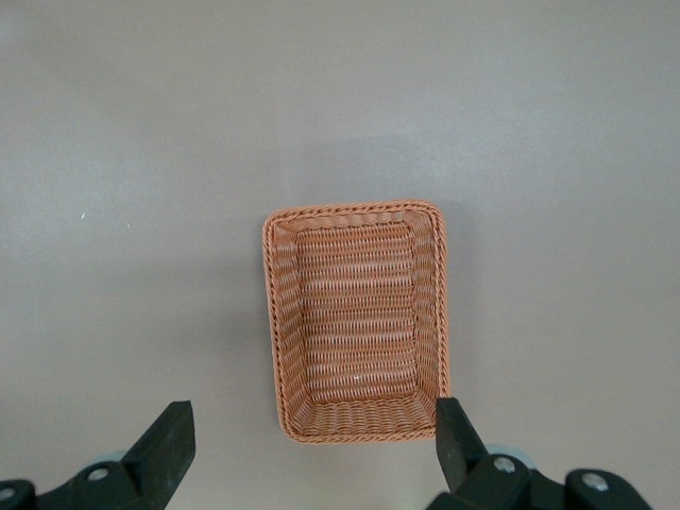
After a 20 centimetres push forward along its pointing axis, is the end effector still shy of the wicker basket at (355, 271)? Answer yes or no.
yes

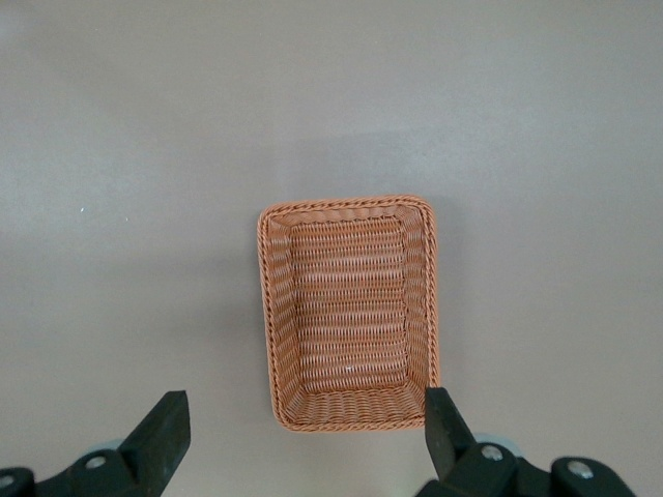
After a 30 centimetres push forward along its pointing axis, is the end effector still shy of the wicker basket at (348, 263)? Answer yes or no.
yes

